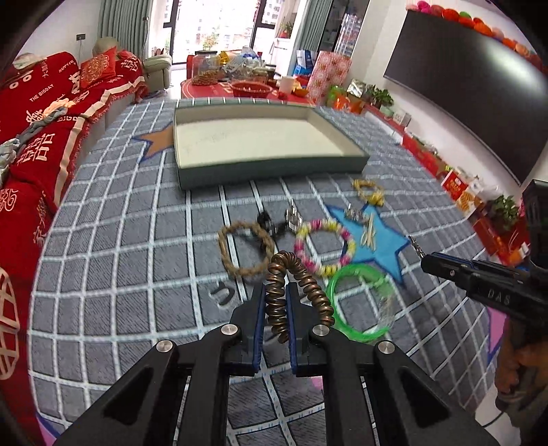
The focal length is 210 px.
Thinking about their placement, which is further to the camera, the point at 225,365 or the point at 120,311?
the point at 120,311

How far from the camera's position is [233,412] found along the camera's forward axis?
0.108m

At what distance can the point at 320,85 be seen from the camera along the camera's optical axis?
2109 mm

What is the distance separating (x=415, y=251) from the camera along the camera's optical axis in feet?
0.797

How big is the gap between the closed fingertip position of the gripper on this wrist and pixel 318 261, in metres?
0.085

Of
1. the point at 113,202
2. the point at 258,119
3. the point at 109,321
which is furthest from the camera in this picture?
the point at 258,119

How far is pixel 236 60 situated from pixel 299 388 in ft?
4.935

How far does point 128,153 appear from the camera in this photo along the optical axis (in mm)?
255

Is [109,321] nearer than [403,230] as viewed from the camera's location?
Yes

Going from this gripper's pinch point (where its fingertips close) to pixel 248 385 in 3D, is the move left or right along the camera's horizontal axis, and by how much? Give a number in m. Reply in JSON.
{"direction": "left", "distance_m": 0.020}

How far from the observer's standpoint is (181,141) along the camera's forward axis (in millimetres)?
288

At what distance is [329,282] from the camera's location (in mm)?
190

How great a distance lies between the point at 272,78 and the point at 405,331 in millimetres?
1433

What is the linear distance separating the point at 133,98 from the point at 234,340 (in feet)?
7.810

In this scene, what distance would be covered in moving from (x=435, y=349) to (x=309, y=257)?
18.3 centimetres

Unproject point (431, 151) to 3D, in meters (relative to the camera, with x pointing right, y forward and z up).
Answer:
(1.383, 1.401, 0.745)

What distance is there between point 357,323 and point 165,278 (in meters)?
0.174

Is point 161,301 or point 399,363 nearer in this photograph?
point 399,363

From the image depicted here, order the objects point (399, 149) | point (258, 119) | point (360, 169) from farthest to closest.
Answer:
1. point (399, 149)
2. point (258, 119)
3. point (360, 169)

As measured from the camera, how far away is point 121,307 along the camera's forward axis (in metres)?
0.135

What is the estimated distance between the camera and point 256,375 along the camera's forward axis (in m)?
0.130

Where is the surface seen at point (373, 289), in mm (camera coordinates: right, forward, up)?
(99, 195, -55)

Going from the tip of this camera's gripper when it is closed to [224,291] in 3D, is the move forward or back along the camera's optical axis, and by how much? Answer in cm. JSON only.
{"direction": "forward", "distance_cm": 3.6}

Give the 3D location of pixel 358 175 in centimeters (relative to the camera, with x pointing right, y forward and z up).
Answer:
(13.6, 32.4, 9.9)

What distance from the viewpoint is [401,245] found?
245 mm

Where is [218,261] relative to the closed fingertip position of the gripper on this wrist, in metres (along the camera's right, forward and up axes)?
(-0.051, 0.052, 0.011)

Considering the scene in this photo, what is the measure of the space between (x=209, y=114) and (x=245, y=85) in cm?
62.5
